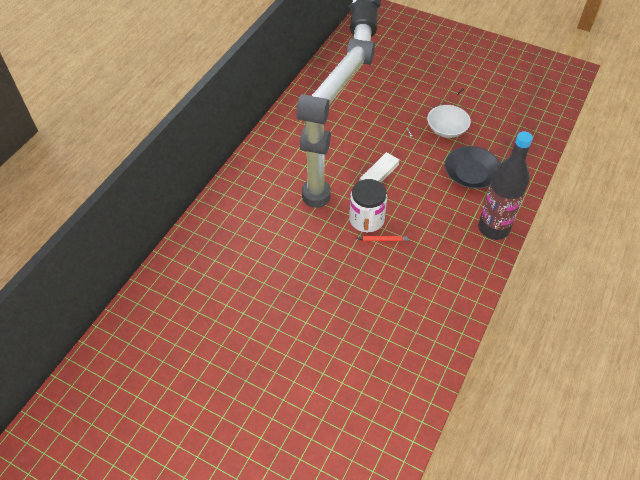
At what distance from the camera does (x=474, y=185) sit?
5.409 feet

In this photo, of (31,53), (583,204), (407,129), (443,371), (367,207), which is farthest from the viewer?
(31,53)

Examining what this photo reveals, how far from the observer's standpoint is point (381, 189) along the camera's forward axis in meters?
1.518

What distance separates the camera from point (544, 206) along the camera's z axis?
2.658 meters

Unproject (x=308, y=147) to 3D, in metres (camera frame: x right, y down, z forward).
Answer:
(-0.025, -0.203, 1.466)

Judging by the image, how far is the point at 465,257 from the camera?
153.5cm

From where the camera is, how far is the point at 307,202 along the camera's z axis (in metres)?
1.613

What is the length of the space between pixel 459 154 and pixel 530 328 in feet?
2.983

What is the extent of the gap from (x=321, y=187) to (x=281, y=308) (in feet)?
1.035

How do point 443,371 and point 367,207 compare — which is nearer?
point 443,371

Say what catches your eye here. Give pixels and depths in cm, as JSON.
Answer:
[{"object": "jar", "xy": [368, 205], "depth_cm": 149.6}, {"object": "plate", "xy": [471, 166], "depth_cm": 169.4}]

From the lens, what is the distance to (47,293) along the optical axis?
128.1 centimetres

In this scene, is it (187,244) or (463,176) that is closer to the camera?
(187,244)

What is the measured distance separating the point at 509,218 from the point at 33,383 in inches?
42.27

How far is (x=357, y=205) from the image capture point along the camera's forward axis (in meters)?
1.513

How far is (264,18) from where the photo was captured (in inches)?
64.81

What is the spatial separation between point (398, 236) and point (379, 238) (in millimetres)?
45

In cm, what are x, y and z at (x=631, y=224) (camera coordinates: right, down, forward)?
(121.6, -6.0, 260.3)
